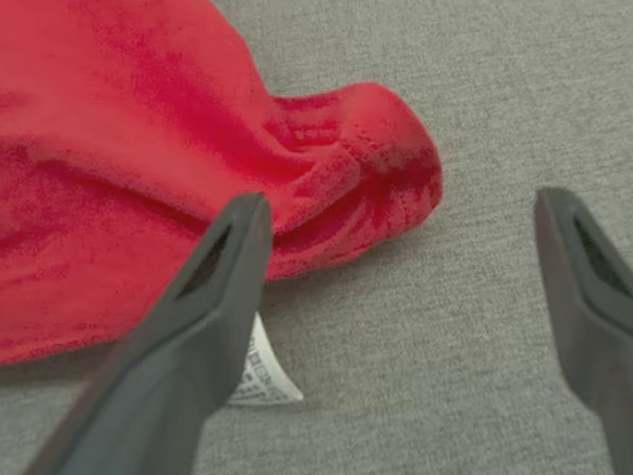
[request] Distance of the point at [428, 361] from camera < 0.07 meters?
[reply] No
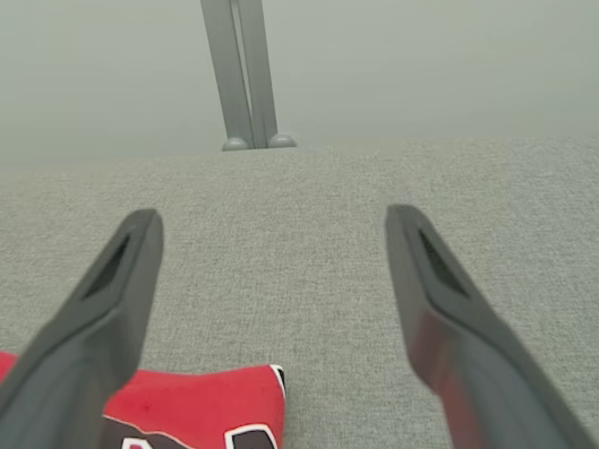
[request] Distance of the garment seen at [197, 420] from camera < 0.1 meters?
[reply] No
